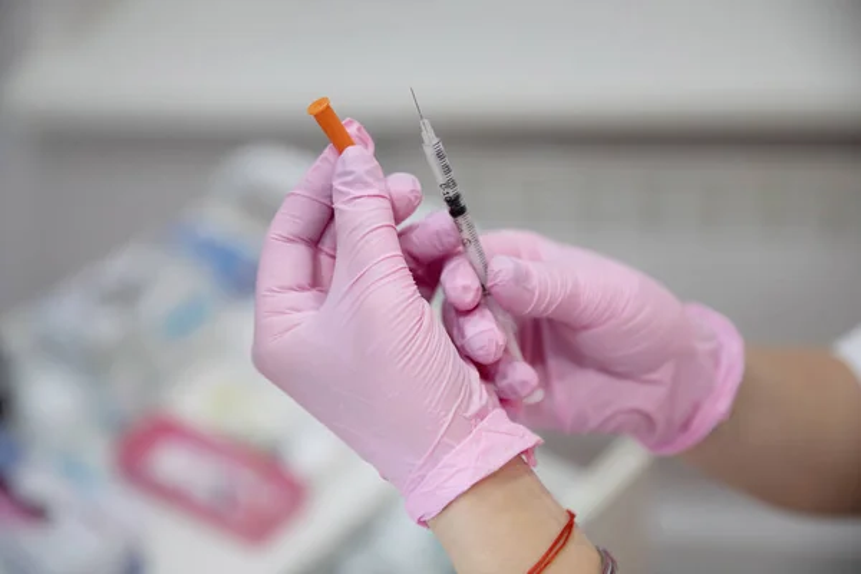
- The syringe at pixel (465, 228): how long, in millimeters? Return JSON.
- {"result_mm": 141}
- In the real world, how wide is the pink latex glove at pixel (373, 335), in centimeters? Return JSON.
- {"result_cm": 9.1}
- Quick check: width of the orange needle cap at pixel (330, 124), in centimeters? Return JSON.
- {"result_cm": 0.8}
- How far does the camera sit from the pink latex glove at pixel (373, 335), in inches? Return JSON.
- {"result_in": 20.9}
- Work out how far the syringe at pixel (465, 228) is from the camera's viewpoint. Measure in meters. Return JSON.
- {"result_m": 0.552}
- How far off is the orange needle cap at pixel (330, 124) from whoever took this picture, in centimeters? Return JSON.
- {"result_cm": 53.0}
